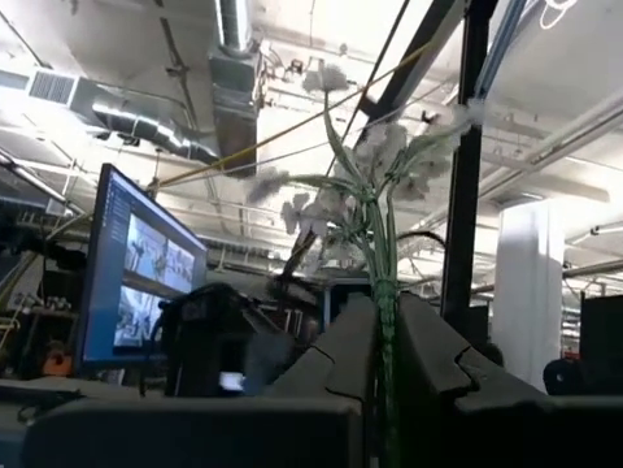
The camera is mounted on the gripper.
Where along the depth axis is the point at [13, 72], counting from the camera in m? 3.32
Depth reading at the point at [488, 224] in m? 4.44
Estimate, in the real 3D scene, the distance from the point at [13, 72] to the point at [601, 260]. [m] 5.65
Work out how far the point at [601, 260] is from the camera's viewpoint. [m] 4.27
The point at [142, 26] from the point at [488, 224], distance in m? 3.65
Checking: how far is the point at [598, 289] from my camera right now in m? 4.46
